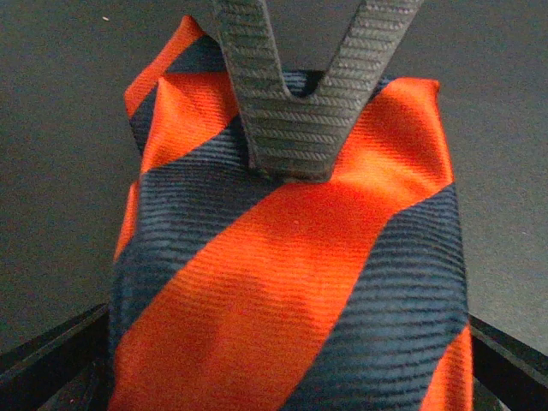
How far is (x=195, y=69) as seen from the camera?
0.075 meters

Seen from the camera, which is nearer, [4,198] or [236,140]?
[236,140]

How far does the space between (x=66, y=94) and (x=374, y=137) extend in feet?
0.473

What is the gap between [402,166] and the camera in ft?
0.226

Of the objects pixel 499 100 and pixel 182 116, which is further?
pixel 499 100

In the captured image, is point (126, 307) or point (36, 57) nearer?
point (126, 307)

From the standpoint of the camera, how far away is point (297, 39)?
16.0 cm

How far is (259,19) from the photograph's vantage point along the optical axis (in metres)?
0.061

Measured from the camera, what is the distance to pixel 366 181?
6.9cm

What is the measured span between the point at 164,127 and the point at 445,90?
0.407 ft

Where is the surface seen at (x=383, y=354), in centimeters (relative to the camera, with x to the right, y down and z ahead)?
(1.7, 2.3, 5.3)

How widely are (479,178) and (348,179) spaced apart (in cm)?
8.0

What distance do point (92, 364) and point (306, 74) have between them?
0.081 metres

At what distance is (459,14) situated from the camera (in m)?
0.164

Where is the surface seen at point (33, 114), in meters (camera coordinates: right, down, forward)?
(-0.105, -0.041, 0.145)

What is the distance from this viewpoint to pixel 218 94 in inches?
2.85

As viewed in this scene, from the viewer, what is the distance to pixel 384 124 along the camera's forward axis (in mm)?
70
